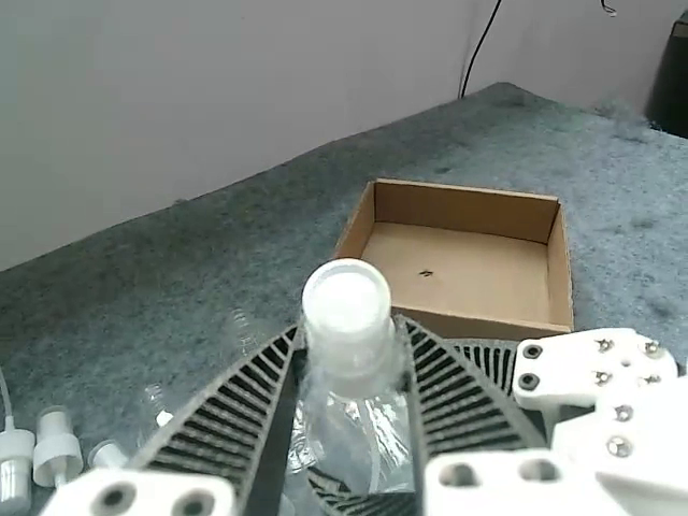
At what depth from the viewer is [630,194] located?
0.408 meters

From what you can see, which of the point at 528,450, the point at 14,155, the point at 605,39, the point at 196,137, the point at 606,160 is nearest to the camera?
the point at 528,450

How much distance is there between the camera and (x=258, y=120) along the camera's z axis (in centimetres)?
52.6

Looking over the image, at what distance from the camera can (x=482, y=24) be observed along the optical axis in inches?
26.50

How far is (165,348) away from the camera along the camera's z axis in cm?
31.6

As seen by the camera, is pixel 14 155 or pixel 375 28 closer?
pixel 14 155

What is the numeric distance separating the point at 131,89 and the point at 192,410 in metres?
0.405

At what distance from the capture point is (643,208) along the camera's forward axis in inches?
15.49

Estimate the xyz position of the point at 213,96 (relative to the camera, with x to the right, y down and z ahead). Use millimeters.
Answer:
(-128, -159, 477)

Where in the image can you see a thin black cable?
(477, 48)

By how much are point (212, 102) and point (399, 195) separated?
0.715 feet

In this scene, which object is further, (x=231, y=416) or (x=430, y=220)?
(x=430, y=220)

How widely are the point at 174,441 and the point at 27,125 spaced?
39.4cm

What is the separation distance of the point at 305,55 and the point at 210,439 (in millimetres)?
503

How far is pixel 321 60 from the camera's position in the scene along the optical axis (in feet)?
1.775

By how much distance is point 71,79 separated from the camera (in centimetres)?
38.9

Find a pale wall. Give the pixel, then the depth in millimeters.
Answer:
(216, 87), 476 millimeters

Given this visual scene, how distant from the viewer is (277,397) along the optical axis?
101mm

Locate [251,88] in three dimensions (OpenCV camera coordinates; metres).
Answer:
(-0.096, -0.174, 0.502)
